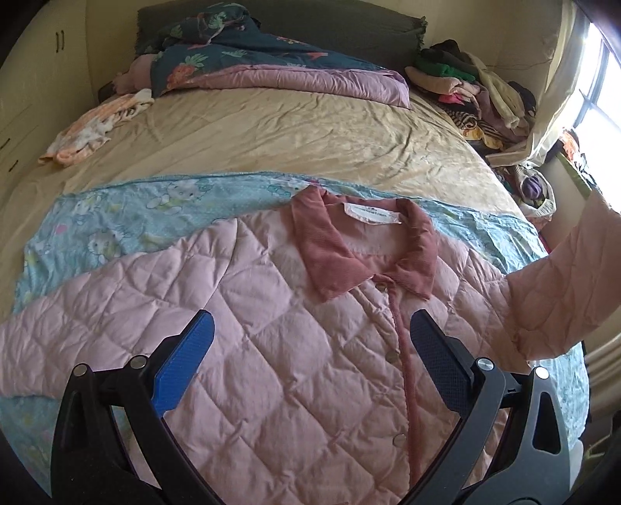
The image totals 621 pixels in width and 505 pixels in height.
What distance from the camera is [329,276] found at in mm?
292

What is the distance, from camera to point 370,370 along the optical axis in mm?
230

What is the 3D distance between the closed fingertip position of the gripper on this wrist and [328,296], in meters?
0.15

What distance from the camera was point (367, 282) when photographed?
300 millimetres

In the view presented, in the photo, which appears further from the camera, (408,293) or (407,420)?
(408,293)

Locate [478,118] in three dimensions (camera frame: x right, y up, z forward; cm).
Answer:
(111.0, 84.6, 111.1)

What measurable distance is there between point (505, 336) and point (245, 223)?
0.43 meters

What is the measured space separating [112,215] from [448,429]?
2.007ft

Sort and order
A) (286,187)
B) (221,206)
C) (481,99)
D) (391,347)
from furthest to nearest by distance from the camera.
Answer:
1. (481,99)
2. (286,187)
3. (221,206)
4. (391,347)

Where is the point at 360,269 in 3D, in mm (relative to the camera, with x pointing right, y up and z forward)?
(66, -28, 305)

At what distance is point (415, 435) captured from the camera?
0.583ft

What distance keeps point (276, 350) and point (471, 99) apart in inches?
66.96

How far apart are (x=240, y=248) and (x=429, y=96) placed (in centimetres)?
161.0

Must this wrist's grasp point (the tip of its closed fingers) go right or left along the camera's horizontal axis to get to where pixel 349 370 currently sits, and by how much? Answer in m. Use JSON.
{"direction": "right", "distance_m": 0.042}

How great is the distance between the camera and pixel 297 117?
2.146 feet

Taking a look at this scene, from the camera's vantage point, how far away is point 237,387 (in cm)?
19.8

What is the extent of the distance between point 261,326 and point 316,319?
2.46 inches

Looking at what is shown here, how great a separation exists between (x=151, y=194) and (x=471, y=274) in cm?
58.4

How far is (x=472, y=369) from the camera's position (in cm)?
6.1

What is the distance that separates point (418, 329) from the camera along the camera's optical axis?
0.10m

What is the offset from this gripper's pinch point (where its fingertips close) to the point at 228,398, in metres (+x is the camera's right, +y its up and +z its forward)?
(-0.078, -0.111, 0.057)

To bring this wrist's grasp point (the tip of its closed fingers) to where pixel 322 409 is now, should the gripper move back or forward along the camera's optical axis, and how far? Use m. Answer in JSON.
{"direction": "forward", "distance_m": 0.066}

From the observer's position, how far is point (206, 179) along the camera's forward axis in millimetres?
410

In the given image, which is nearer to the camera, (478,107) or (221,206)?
(221,206)

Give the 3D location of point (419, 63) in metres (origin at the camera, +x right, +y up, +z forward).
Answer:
(0.793, 1.333, 1.216)

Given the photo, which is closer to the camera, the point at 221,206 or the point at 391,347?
the point at 391,347

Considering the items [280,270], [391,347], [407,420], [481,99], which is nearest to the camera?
[407,420]
